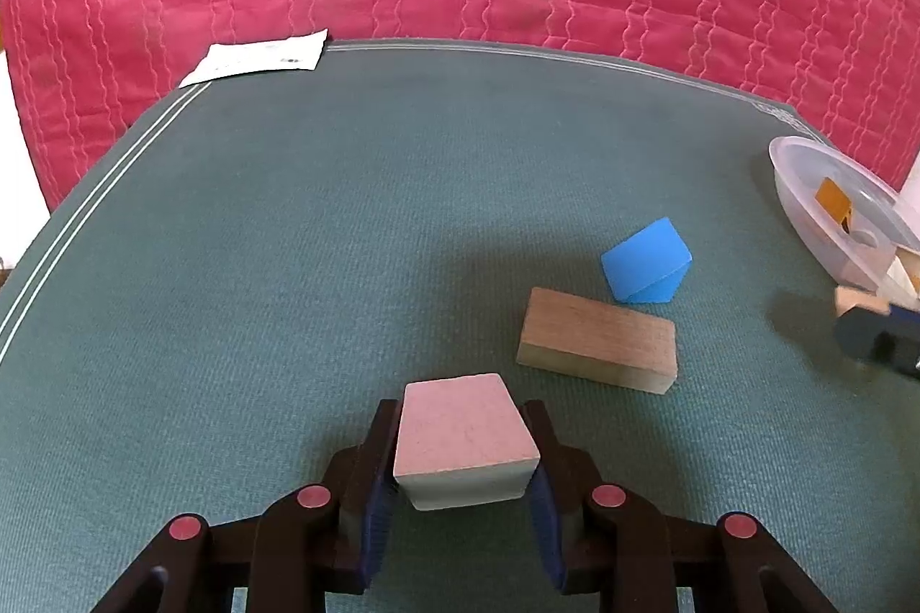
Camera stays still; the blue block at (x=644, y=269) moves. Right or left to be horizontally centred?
left
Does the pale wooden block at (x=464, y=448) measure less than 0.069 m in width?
yes
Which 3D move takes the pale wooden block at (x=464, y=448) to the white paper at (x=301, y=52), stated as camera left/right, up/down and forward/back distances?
0.167 m to the left / 0.279 m up / 0.285 m forward
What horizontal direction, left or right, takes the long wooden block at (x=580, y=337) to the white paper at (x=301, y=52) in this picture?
left
